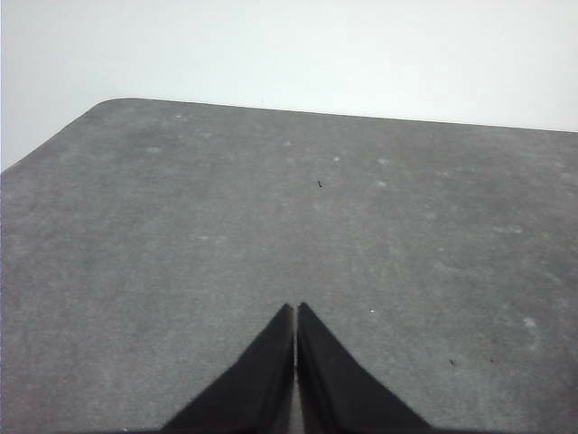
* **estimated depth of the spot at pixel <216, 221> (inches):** 15.5
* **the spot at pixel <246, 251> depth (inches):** 14.1
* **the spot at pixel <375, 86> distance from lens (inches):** 27.4
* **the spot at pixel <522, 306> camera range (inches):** 12.9
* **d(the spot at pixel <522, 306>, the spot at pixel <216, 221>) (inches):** 10.7
